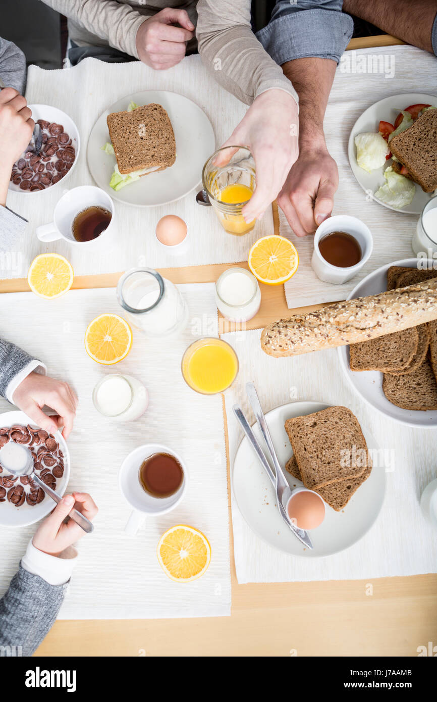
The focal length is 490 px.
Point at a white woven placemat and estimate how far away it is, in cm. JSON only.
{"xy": [132, 221], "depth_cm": 74.2}
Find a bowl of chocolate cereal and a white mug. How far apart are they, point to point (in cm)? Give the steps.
Bowl of chocolate cereal: at (49, 154), depth ≈ 76.0 cm
White mug: at (140, 493), depth ≈ 63.2 cm
Difference across the image ≈ 52.0 cm
Depth difference = 76.0 - 63.2 = 12.8 cm
Straight-line distance = sqrt(difference across the image^2 + depth difference^2) = sqrt(52.0^2 + 12.8^2) = 53.6 cm
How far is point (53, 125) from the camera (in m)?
0.764
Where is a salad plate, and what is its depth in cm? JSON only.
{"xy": [167, 178], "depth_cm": 74.5}
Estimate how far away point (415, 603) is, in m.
0.620
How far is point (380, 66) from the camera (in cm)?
75.4
